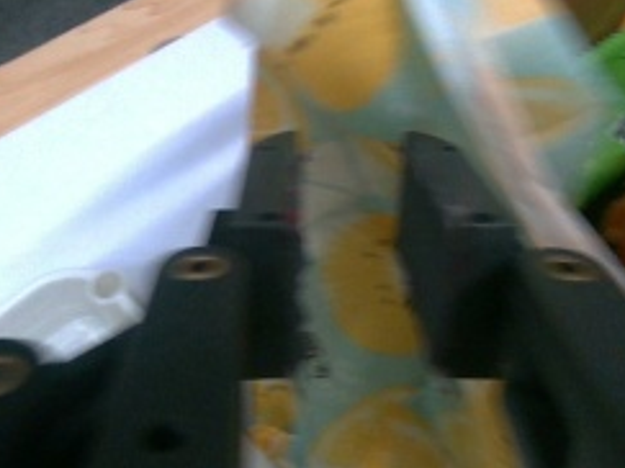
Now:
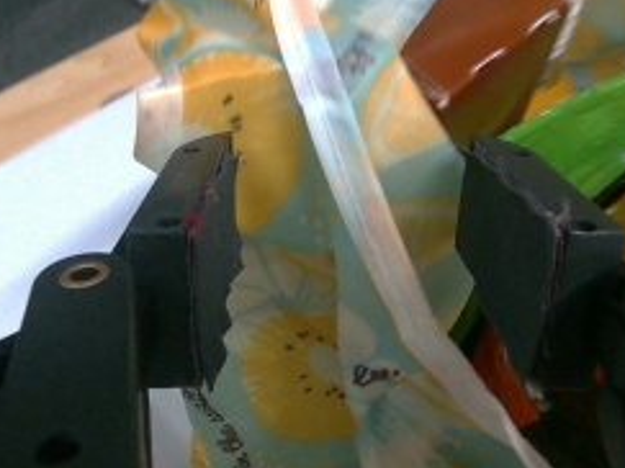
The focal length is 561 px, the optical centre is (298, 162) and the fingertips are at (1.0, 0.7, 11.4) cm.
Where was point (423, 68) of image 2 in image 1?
out of view
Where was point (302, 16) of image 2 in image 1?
out of view
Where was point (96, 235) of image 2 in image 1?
[163, 162]
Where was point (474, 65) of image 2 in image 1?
out of view
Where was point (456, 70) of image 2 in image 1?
out of view
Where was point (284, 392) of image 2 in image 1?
[364, 302]
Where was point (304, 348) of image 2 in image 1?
[386, 257]
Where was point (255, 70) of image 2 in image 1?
out of view
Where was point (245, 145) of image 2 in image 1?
[340, 21]
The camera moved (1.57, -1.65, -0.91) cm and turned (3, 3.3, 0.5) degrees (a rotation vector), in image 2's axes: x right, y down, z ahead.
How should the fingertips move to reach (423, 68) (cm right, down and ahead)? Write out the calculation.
In image 1: out of view, so can't triangulate
Estimated depth ≈ 12.1 cm
Right of the camera = (x - centre x) * depth / focal length = (423 - 298) * 12.1 / 561 = 2.7 cm
Down from the camera = (y - centre y) * depth / focal length = (68 - 162) * 12.1 / 561 = -2.0 cm
Offset = (right, down, depth) - fingertips = (2.7, -2.0, 12.1) - (1.0, 0.7, 11.4) = (1.7, -2.7, 0.7) cm
Between the fingers? no
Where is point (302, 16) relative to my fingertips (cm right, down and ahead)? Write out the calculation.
In image 1: out of view, so can't triangulate
Estimated depth ≈ 10.1 cm
Right of the camera = (x - centre x) * depth / focal length = (302 - 298) * 10.1 / 561 = 0.1 cm
Down from the camera = (y - centre y) * depth / focal length = (16 - 162) * 10.1 / 561 = -2.6 cm
Offset = (right, down, depth) - fingertips = (0.1, -2.6, 10.1) - (1.0, 0.7, 11.4) = (-0.9, -3.3, -1.3) cm
Between the fingers? no
